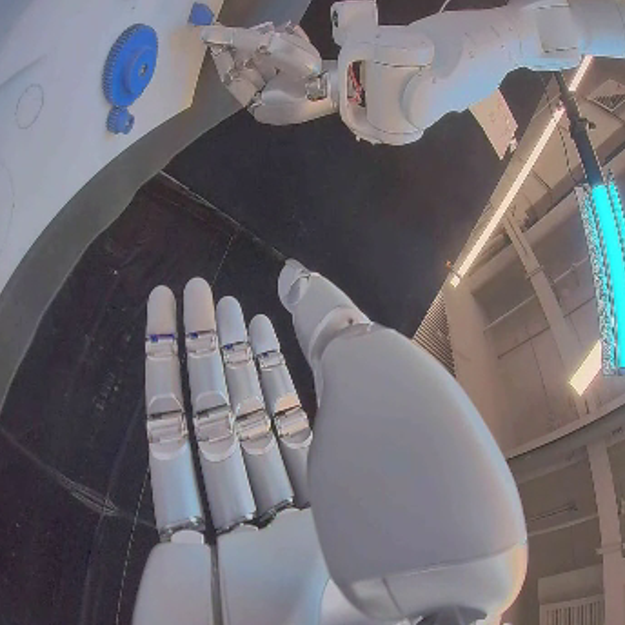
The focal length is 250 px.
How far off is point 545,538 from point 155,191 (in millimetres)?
2838

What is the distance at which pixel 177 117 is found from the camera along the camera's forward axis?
28.9 cm

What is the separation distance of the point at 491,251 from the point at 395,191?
225.9 centimetres

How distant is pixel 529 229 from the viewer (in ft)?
7.120

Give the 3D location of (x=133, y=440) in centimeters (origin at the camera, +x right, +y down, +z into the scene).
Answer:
(-52.2, 26.7, 56.1)

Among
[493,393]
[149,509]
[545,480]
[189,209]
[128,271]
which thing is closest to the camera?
[149,509]

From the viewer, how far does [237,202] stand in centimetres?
89.0

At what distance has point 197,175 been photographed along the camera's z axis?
83.4cm

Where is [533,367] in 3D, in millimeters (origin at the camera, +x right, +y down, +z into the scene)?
(2272, 381, 1843)

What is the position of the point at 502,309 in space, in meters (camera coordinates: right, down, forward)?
(2.122, -0.096, 2.242)

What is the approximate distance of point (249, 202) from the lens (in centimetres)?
89.8

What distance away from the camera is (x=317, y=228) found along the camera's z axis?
96.3 cm

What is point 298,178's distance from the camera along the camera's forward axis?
89.6 centimetres

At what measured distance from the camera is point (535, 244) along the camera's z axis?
2.056m

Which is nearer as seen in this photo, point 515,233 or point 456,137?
point 456,137

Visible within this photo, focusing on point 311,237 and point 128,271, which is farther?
point 311,237

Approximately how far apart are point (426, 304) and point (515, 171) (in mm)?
1915

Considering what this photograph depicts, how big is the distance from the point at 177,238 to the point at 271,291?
0.379 metres

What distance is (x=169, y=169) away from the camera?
808 mm

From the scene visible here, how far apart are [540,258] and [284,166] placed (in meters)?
2.788

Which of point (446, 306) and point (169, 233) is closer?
point (169, 233)

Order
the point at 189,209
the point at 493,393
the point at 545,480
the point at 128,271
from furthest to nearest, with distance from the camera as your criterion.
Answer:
the point at 493,393
the point at 545,480
the point at 189,209
the point at 128,271

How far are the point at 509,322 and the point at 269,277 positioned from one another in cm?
266.7
